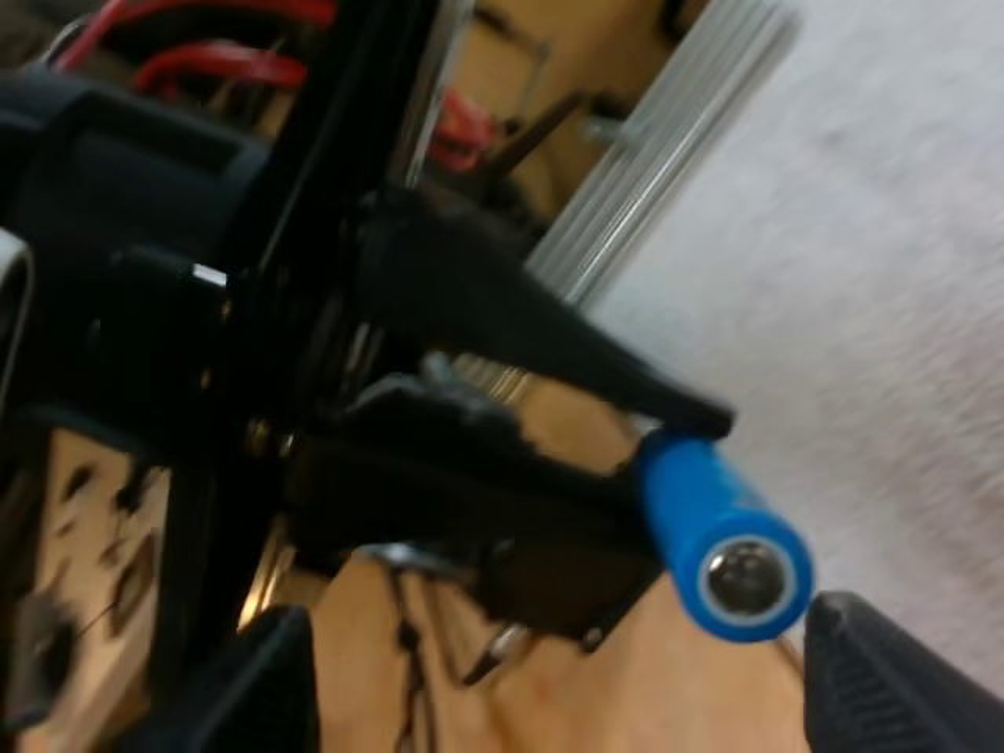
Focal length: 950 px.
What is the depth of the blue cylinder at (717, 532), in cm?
14.6
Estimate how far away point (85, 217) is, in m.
0.16
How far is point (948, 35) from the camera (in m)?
0.49
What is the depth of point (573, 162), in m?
2.33
